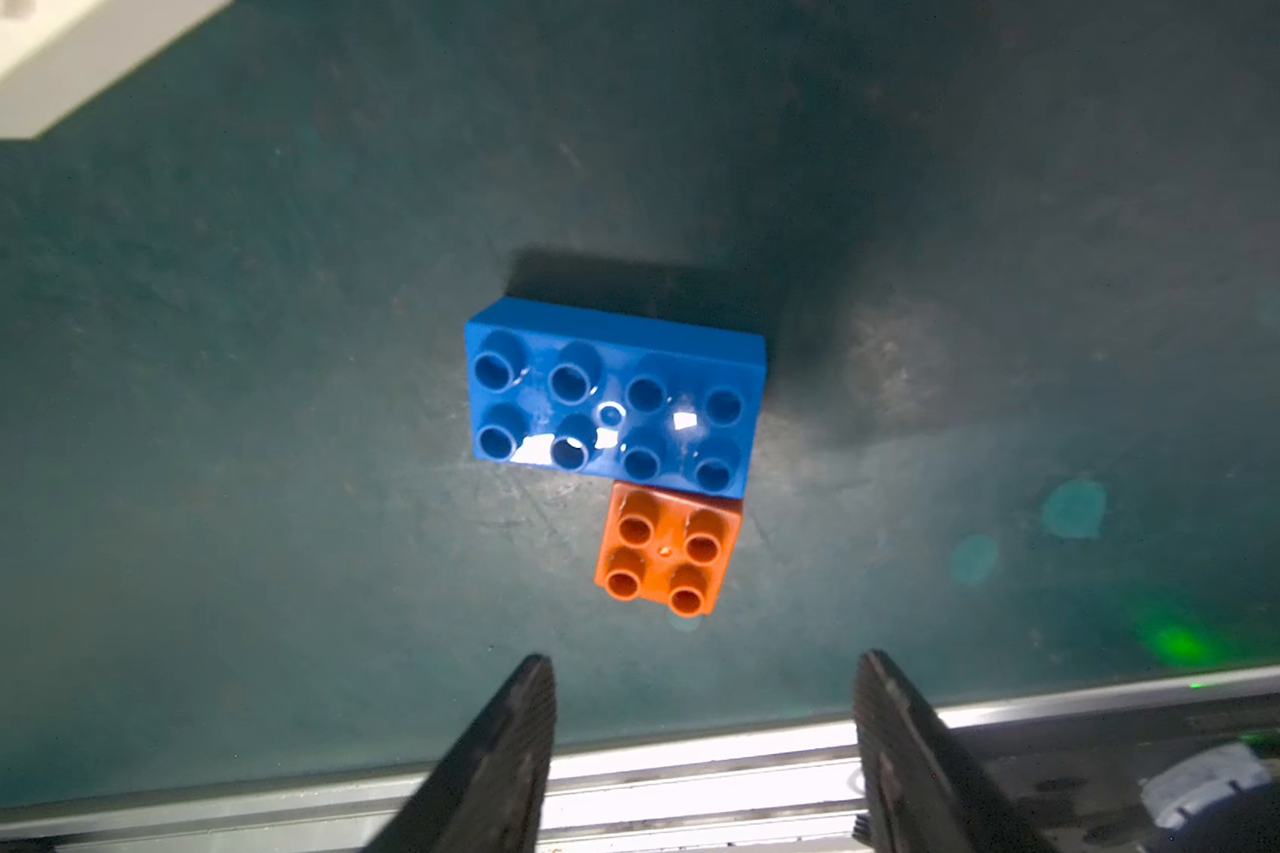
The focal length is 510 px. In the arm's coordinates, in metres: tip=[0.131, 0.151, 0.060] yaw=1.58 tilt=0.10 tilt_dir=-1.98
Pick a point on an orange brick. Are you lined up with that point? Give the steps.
Orange brick: pixel (668, 550)
Going straight down, the gripper lands at: (703, 559)
Gap right in the picture ≈ -0.009 m
Gap up in the picture ≈ 0.000 m
Picture right, in the arm's axes = (cos(yaw), sin(yaw)) = (cos(1.58), sin(1.58)) = (-0.009, 1.000)
Picture up, in the arm's axes = (-sin(yaw), cos(yaw)) = (-1.000, -0.009)
Move = gap right × picture right + gap up × picture up = -0.009 × (-0.009, 1.000) + 0.000 × (-1.000, -0.009) = (0.000, -0.009) m
New position = tip + move = (0.131, 0.151) + (0.000, -0.009) = (0.131, 0.142) m
Distance to move = √(0.000² + (-0.009)²) = 0.009 m
Lined up (within 0.02 m)? 0.009 < 0.02, so yes
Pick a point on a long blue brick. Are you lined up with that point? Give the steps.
Long blue brick: pixel (614, 399)
Going straight down, the gripper lands at: (703, 559)
Gap right in the picture ≈ -0.020 m
Gap up in the picture ≈ 0.039 m
Picture right, in the arm's axes = (cos(yaw), sin(yaw)) = (cos(1.58), sin(1.58)) = (-0.009, 1.000)
Picture up, in the arm's axes = (-sin(yaw), cos(yaw)) = (-1.000, -0.009)
Move = gap right × picture right + gap up × picture up = -0.020 × (-0.009, 1.000) + 0.039 × (-1.000, -0.009) = (-0.039, -0.020) m
New position = tip + move = (0.131, 0.151) + (-0.039, -0.020) = (0.092, 0.131) m
Distance to move = √((-0.039)² + (-0.020)²) = 0.044 m
Lined up (within 0.02 m)? 0.044 ≥ 0.02, so no
